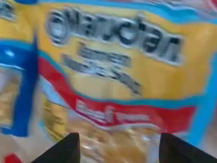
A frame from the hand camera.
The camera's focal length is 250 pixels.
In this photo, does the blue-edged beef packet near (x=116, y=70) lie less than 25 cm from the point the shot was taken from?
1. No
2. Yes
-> 2.
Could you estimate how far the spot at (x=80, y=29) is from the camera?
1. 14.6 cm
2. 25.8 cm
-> 1.
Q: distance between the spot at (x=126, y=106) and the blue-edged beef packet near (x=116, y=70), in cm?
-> 2.0 cm
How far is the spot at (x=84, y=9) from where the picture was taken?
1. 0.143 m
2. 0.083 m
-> 1.
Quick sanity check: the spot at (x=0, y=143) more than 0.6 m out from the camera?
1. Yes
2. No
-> 2.
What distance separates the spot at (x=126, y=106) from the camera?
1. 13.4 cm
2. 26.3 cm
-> 1.
